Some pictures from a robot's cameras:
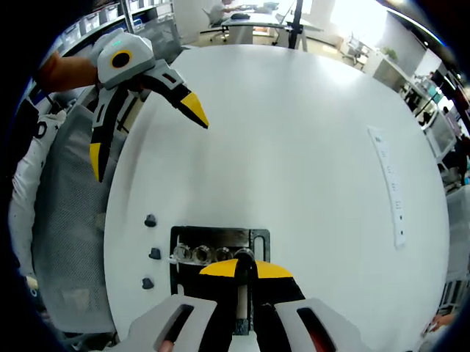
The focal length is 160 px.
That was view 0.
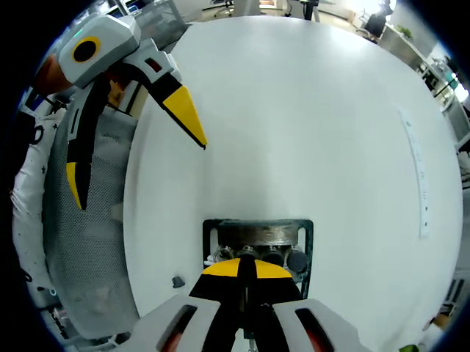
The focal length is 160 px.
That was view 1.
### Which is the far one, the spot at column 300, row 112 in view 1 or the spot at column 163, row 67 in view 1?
the spot at column 300, row 112 in view 1

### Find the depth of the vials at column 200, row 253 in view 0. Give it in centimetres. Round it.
roughly 15 cm

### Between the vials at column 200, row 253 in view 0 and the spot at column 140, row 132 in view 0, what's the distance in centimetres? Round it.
roughly 28 cm

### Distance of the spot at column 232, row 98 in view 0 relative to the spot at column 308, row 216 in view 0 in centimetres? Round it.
roughly 28 cm

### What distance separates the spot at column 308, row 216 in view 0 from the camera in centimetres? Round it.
roughly 21 cm

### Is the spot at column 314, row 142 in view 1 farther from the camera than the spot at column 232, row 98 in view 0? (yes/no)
no

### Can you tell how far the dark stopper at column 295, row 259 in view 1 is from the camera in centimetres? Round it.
roughly 12 cm

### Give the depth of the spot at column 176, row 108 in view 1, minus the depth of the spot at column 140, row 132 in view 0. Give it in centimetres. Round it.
-17 cm

